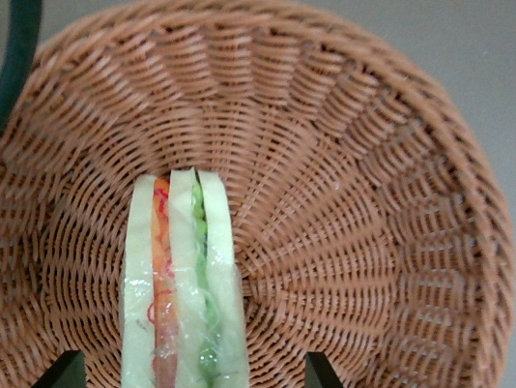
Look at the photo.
From the point of view of a person staring straight into this camera, is the reddish-brown wicker basket near (378, 232) toward their right or left? Format: JSON

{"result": "left"}

Suppose a camera move to centre the reddish-brown wicker basket near (378, 232) is too large. Which side of centre will the reddish-brown wicker basket near (378, 232) end up on, left or right? Format: JSON

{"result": "left"}

